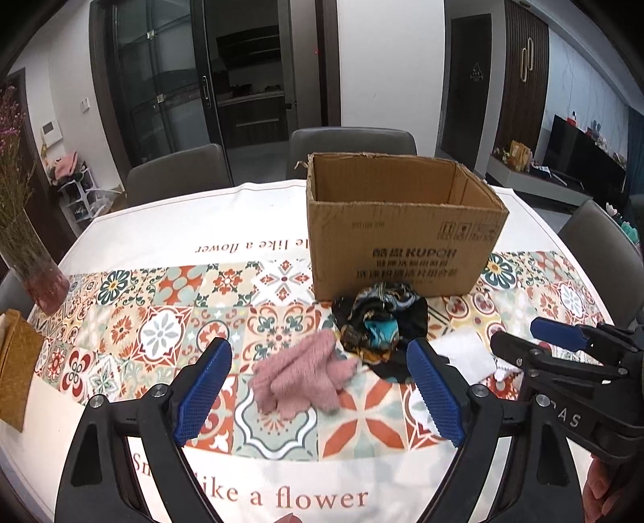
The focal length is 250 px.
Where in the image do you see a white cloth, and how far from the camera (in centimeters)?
[465,356], 25.5 centimeters

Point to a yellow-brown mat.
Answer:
(16, 374)

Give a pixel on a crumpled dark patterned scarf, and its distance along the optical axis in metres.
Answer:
(382, 322), 0.257 metres

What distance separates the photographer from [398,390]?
24.2 cm

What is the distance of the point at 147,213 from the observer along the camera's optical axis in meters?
0.562

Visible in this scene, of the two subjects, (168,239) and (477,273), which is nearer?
(477,273)

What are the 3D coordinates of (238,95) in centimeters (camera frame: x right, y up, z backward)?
(-112.4, 246.8, -265.1)

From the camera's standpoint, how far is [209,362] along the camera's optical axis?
0.296ft

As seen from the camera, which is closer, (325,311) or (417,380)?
(417,380)

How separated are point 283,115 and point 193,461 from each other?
3391 mm

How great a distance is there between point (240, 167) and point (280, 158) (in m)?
0.469

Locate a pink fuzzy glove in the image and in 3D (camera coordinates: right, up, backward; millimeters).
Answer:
(306, 372), at (-12, -94, -222)

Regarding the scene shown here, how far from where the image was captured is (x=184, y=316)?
324mm

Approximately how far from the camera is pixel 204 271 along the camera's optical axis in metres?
0.388

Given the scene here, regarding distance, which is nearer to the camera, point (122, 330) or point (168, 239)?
point (122, 330)

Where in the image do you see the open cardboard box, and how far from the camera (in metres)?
(403,237), 0.246 metres

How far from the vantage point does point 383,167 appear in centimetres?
33.1

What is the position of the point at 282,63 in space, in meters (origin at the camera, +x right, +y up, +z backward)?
(-0.220, 1.277, -1.086)

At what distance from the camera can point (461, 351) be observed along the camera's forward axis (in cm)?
26.1

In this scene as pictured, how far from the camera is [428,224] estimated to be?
0.760 feet

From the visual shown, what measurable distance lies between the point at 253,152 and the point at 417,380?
3.336 metres

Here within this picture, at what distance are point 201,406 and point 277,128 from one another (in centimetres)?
341.4
